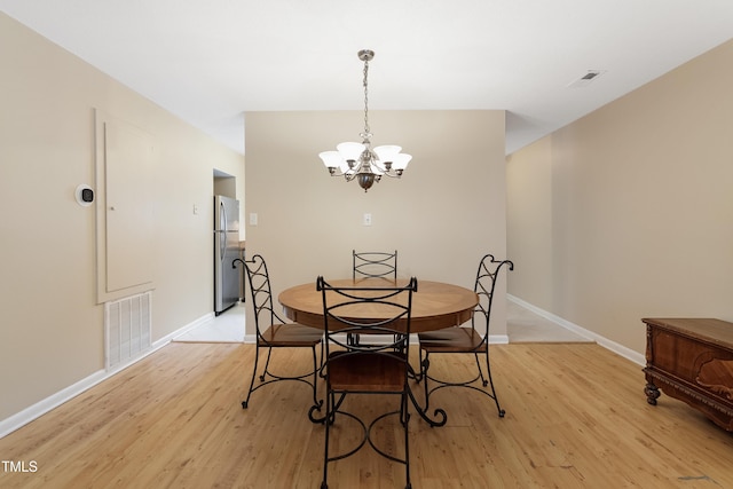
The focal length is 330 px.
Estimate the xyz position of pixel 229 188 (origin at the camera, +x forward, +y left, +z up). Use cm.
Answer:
(516, 211, 87)

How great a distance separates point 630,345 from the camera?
2.93 metres

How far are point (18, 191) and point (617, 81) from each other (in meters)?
4.25

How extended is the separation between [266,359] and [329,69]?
2.46m

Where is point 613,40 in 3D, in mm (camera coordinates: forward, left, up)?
(2143, -1580, 1305)

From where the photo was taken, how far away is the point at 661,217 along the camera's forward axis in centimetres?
265

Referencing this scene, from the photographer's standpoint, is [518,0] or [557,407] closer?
[518,0]

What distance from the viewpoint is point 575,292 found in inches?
146

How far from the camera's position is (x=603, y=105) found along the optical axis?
322 cm

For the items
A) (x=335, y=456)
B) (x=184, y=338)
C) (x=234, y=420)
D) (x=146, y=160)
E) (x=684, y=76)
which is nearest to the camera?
(x=335, y=456)

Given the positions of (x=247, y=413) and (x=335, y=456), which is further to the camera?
(x=247, y=413)

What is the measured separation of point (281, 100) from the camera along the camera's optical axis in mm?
3084

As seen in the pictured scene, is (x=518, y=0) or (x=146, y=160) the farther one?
(x=146, y=160)

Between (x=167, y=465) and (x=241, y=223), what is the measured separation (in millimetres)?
4220

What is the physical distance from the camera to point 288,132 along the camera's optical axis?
3.37 m

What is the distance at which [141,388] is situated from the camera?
2.43 metres

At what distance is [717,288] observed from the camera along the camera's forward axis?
226cm

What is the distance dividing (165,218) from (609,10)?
12.5ft

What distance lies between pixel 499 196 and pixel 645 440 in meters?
2.21

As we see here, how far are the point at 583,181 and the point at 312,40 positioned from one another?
3.03 m

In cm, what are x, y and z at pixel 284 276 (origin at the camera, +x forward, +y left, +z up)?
(342, 84, -33)

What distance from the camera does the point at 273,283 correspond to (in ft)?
11.2

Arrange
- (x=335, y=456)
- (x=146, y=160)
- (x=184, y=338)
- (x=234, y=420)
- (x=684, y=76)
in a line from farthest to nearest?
(x=184, y=338), (x=146, y=160), (x=684, y=76), (x=234, y=420), (x=335, y=456)
